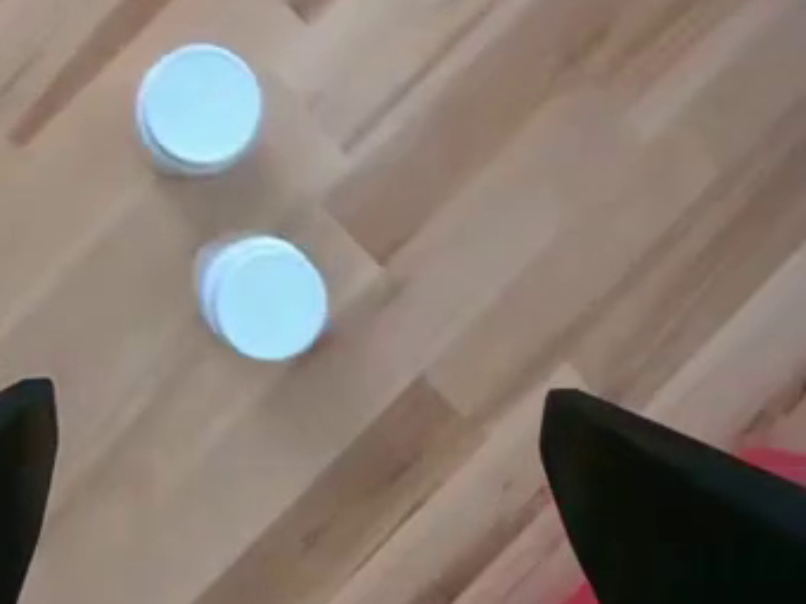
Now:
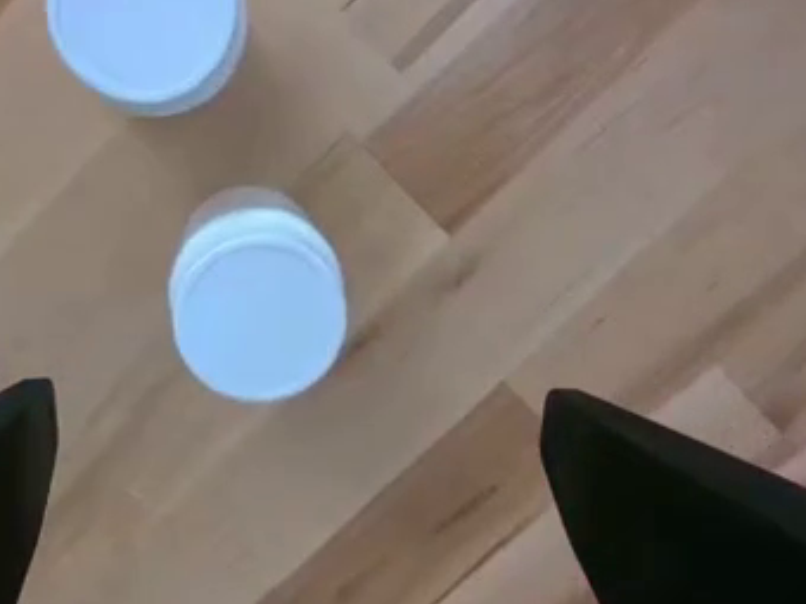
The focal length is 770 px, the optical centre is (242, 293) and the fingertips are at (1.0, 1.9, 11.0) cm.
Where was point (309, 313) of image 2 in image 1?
[305, 303]
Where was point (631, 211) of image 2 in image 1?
[503, 252]
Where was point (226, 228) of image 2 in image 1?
[245, 248]
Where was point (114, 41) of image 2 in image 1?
[188, 124]
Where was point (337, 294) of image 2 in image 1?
[323, 291]
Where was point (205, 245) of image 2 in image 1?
[234, 258]
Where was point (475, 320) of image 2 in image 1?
[399, 330]
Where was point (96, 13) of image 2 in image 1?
[177, 106]
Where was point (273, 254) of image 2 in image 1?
[283, 263]
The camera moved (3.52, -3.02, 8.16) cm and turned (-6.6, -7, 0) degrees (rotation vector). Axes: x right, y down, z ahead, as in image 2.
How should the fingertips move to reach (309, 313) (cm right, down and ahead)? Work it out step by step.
In image 1: (305, 303)
Lens distortion: small
With the camera's turn undone = (305, 303) rotated by (6.6, 7, 0) degrees = (402, 213)
Shift in y = 213 - 313 = -100 px
Pixels from centre = 213 - 293 = -80 px
Depth = (focal length * move down - pixels from centre * move ahead) / shift = (770 * (-3.02) - (-80) * 8.16) / (-100) = (-2325.4 - (-652.8)) / (-100) = -1672.6 / (-100) = 16.7 cm
Right of the camera = (x - centre x) * depth / focal length = (309 - 242) * 16.7 / 770 = 1.5 cm
Down from the camera = (y - centre y) * depth / focal length = (313 - 293) * 16.7 / 770 = 0.4 cm
From the fingertips = (right, down, depth) - fingertips = (1.5, 0.4, 16.7) - (1.0, 1.9, 11.0) = (0.5, -1.5, 5.7) cm
Between the fingers? no
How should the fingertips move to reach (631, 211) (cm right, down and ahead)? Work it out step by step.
In image 1: (503, 252)
Lens distortion: small
With the camera's turn undone = (503, 252) rotated by (6.6, 7, 0) degrees = (617, 158)
Shift in y = 158 - 211 = -53 px
Pixels from centre = 158 - 293 = -135 px
Depth = (focal length * move down - pixels from centre * move ahead) / shift = (770 * (-3.02) - (-135) * 8.16) / (-53) = (-2325.4 - (-1101.6)) / (-53) = -1223.8 / (-53) = 23.1 cm
Right of the camera = (x - centre x) * depth / focal length = (631 - 242) * 23.1 / 770 = 11.7 cm
Down from the camera = (y - centre y) * depth / focal length = (211 - 293) * 23.1 / 770 = -2.5 cm
From the fingertips = (right, down, depth) - fingertips = (11.7, -2.5, 23.1) - (1.0, 1.9, 11.0) = (10.7, -4.4, 12.1) cm
Between the fingers? no
